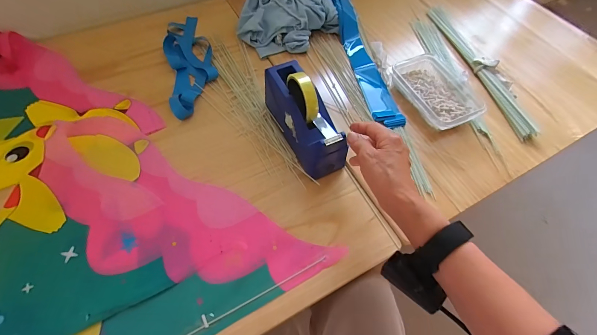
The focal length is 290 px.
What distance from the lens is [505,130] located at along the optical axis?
0.590 metres

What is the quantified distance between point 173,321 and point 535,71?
891 millimetres

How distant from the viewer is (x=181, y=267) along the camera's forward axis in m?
0.434

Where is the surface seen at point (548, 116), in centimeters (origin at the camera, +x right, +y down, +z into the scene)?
(52.5, -10.7, 61.8)

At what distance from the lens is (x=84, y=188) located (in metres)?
0.492

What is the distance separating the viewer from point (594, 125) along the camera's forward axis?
60.2 centimetres

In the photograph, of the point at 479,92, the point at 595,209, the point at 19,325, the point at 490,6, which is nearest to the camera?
the point at 19,325

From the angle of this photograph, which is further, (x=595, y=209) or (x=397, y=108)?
(x=595, y=209)

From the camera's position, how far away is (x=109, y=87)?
611mm

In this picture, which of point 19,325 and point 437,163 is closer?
point 19,325

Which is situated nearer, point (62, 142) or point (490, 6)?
point (62, 142)

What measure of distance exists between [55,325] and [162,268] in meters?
0.144

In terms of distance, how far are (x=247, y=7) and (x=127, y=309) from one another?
65.6 cm

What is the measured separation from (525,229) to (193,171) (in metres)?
1.173

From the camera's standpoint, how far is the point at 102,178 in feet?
1.650

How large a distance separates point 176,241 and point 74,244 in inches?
6.05

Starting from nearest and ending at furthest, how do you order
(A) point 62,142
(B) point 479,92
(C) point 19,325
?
(C) point 19,325, (A) point 62,142, (B) point 479,92

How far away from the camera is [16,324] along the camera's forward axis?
0.392 m

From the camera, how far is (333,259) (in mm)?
453

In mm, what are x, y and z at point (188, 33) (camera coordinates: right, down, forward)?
(-264, -325, 708)

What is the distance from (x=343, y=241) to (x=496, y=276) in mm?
231

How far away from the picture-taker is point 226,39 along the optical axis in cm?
71.2

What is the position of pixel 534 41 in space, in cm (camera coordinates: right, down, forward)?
(57.8, -30.9, 72.0)
